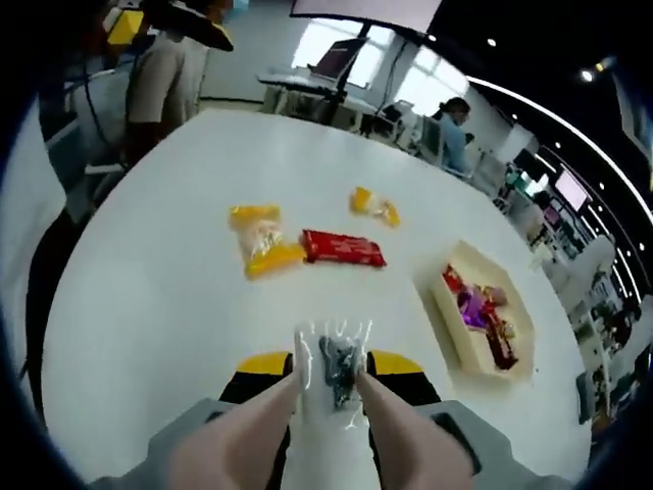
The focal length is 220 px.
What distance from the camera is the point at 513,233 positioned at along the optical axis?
2.036 ft

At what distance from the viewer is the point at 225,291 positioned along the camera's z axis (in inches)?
5.83

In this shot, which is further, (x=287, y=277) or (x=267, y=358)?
(x=287, y=277)

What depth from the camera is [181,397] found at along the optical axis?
86 millimetres

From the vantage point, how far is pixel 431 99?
371.9cm

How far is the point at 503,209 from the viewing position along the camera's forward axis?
1.751 meters

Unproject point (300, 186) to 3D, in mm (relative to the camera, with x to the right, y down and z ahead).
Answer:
(-40, -88, 277)

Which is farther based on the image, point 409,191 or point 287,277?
point 409,191

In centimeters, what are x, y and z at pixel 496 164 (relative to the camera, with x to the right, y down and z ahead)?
(180.8, -95.6, 169.4)

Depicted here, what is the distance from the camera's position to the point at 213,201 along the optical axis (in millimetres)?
206

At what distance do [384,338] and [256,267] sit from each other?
0.388ft

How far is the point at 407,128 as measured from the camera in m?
3.972

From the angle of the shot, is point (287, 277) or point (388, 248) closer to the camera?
point (287, 277)

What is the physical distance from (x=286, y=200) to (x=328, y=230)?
63 mm

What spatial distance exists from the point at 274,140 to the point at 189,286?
33.3 centimetres

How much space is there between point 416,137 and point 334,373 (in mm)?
4724

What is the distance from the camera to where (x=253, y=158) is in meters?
0.293
